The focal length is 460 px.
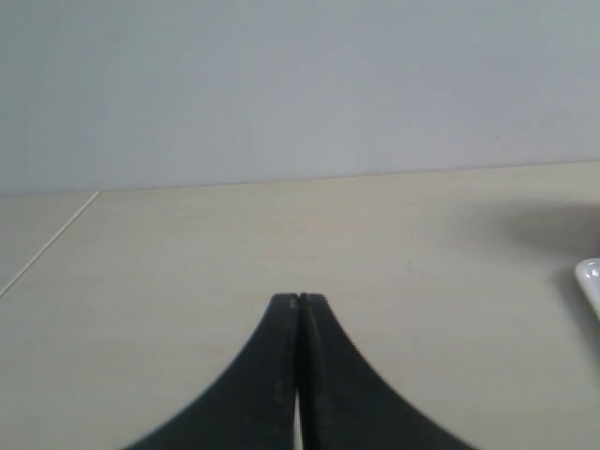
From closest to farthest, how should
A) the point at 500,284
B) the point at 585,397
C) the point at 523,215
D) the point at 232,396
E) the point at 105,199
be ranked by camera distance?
the point at 232,396 → the point at 585,397 → the point at 500,284 → the point at 523,215 → the point at 105,199

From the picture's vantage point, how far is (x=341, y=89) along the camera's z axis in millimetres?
623

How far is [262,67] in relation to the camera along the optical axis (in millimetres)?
613

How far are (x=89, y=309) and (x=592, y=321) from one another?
45.7 centimetres

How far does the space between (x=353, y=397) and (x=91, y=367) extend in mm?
384

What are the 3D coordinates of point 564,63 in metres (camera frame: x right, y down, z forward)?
(0.340, -0.180, 0.595)

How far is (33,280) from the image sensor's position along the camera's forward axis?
518 mm

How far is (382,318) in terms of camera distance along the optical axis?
411mm

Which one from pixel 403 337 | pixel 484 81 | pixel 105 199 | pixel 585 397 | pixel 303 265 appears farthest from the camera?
pixel 105 199

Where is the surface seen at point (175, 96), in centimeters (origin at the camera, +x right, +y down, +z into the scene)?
(-16.9, -14.9, 63.9)

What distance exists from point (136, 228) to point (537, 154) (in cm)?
56.3

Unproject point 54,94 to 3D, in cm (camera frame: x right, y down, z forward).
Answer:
(-33.7, -15.2, 64.6)

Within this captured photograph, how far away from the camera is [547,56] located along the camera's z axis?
591 mm

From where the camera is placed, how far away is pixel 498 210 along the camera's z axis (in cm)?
56.3

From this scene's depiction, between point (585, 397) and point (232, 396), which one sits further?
point (585, 397)

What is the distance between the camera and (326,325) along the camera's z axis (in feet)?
0.318

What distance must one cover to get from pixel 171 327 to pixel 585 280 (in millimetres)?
377

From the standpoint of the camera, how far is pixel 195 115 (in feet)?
2.141

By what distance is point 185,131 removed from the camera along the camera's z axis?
0.666m

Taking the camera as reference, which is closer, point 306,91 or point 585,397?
point 585,397

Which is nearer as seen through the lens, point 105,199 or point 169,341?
point 169,341

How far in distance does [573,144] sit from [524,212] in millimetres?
176

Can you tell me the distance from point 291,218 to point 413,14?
0.295 m
